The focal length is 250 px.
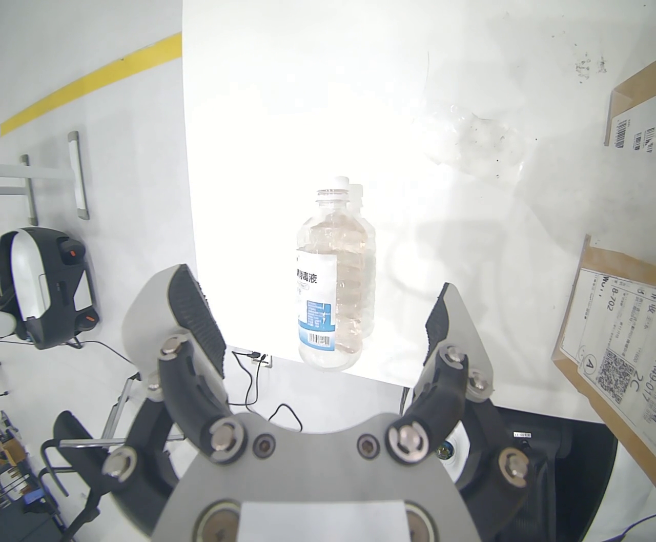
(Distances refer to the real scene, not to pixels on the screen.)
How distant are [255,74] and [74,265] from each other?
176.4 centimetres

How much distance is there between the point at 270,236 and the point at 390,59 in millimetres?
207

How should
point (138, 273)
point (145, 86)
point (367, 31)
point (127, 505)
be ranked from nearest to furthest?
point (127, 505), point (367, 31), point (145, 86), point (138, 273)

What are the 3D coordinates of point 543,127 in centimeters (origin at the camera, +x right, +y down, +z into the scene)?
(18.2, -11.8, 18.3)

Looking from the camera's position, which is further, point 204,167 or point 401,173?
point 204,167

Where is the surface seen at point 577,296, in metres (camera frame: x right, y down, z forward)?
(0.217, 0.019, 0.192)

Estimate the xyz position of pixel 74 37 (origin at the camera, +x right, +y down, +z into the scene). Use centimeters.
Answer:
(-132.6, -127.4, 112.3)

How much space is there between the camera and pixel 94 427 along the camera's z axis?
1800 millimetres

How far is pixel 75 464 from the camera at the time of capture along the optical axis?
3.509 ft

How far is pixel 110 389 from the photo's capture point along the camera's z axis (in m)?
1.594

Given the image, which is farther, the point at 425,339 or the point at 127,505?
the point at 425,339

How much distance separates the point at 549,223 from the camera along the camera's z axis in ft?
0.645

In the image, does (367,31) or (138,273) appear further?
(138,273)

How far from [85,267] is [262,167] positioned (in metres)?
1.773

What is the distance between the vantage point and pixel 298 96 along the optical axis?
0.802ft

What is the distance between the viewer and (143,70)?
3.342 ft

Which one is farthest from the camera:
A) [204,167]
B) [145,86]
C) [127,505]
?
[145,86]

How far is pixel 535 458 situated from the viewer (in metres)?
0.557

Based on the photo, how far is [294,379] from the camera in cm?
108.6

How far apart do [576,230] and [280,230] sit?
10.92 inches

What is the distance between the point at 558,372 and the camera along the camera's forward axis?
0.714 feet

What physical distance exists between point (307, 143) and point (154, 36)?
1345mm
